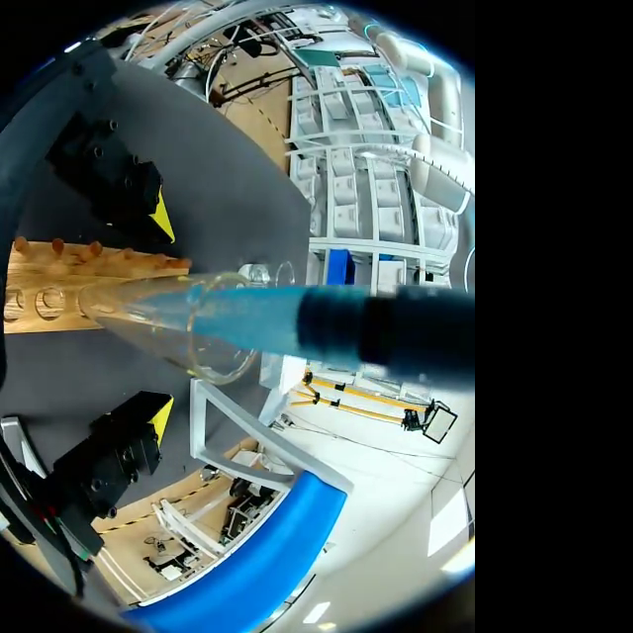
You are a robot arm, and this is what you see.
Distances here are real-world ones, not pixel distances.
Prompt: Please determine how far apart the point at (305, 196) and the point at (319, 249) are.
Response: approximately 0.55 m

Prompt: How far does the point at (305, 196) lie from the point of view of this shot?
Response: approximately 1.67 m

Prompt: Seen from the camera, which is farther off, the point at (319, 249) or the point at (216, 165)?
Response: the point at (319, 249)

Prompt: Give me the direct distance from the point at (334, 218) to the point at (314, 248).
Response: approximately 0.37 m

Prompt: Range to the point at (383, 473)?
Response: approximately 1.60 m

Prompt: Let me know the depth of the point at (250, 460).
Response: approximately 1.82 m

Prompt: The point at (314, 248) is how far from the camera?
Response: approximately 1.71 m

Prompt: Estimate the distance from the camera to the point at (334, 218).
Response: approximately 1.60 m

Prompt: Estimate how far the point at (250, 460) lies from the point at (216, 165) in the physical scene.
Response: approximately 2.31 m

